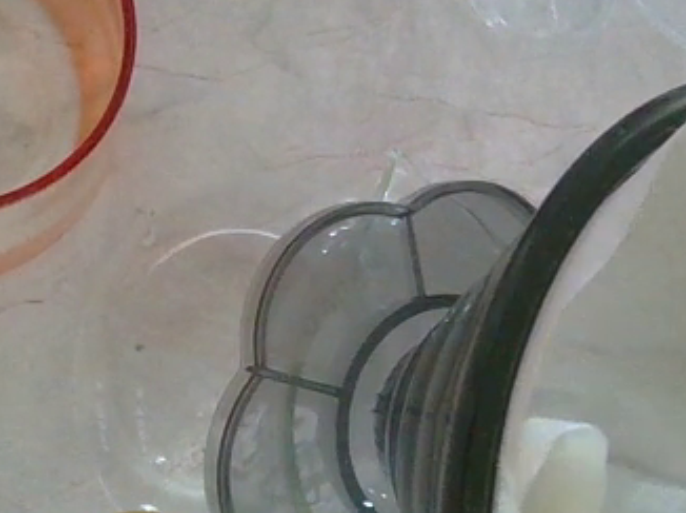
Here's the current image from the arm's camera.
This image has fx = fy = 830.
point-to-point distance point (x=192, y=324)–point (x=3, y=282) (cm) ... 5.7
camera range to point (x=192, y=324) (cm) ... 25.7
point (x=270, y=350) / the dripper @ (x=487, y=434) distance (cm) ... 8.0
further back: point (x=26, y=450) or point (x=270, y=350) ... point (x=26, y=450)
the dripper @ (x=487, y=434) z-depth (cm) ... 7.7
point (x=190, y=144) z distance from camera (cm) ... 25.8
